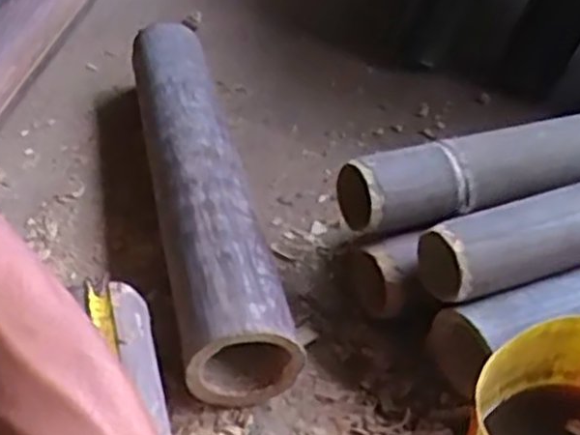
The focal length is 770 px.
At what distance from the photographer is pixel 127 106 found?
818mm

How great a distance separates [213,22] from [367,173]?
24.67 inches

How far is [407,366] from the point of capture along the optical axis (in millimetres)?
579

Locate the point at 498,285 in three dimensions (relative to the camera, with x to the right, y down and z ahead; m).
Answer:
(0.142, 0.047, 0.534)

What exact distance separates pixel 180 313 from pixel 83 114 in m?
0.364

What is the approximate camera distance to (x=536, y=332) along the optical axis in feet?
1.613

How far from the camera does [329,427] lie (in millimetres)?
541

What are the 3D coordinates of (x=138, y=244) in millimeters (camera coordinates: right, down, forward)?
(-136, 24, 689)

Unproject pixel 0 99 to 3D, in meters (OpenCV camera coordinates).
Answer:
(-0.296, -0.121, 0.776)

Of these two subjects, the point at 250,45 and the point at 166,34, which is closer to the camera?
the point at 166,34

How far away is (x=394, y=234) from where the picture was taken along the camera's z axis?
60.5 centimetres

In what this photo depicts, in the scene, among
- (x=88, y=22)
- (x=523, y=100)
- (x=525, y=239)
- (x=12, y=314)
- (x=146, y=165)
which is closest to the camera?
(x=12, y=314)

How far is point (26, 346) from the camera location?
253 millimetres

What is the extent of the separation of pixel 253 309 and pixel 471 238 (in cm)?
15.4

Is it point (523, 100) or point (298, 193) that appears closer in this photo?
point (298, 193)

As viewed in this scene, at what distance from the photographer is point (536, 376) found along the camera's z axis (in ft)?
1.706

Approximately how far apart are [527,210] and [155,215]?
321mm

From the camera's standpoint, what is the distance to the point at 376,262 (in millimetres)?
586

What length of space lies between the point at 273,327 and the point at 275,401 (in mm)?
68

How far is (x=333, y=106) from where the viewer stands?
3.076ft

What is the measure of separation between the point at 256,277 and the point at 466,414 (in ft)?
0.562

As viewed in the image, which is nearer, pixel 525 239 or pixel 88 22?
pixel 525 239

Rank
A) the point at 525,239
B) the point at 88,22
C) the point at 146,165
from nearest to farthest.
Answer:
the point at 525,239 → the point at 146,165 → the point at 88,22
